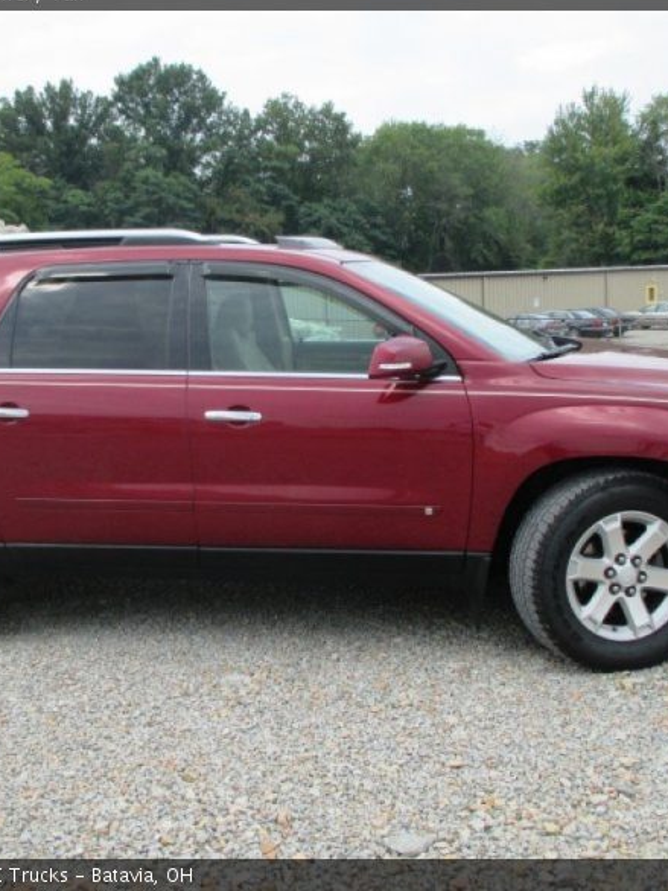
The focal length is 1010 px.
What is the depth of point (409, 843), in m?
2.947
